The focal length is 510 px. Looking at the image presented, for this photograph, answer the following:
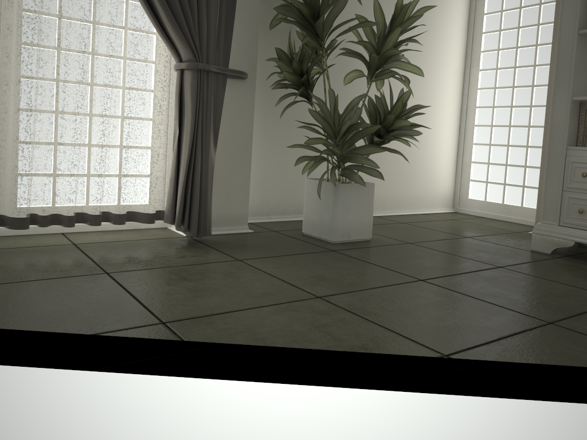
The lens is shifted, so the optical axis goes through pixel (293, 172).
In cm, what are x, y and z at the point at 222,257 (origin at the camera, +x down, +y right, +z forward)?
(41, -34, 245)

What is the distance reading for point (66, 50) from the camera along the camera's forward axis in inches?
96.6

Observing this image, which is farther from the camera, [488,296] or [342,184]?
[342,184]

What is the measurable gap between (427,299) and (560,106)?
69.4 inches

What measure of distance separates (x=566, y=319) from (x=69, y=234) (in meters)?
2.40

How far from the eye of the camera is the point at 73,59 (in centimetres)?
245

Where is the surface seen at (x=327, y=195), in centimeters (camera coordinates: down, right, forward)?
(14, 20, 301)

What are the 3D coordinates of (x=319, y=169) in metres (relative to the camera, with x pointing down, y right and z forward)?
(-0.02, 0.19, 3.85)

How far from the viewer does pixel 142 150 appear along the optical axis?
2702 millimetres

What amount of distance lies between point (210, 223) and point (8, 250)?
0.98m

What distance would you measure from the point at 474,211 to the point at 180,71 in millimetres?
3175

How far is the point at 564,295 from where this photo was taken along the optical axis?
216 centimetres

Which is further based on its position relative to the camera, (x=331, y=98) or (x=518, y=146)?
(x=518, y=146)

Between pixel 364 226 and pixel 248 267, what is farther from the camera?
pixel 364 226

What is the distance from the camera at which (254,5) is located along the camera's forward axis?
306cm

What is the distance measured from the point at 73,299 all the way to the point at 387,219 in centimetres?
280

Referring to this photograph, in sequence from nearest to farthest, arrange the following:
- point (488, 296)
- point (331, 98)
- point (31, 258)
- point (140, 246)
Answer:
point (488, 296), point (31, 258), point (140, 246), point (331, 98)

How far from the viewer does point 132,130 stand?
260 centimetres

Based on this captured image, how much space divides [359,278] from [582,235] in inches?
60.3

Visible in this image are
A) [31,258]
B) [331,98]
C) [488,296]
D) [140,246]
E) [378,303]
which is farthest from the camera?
[331,98]

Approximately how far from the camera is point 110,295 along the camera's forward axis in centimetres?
179

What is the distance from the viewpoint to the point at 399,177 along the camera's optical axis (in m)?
4.37

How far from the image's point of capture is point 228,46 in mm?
2787
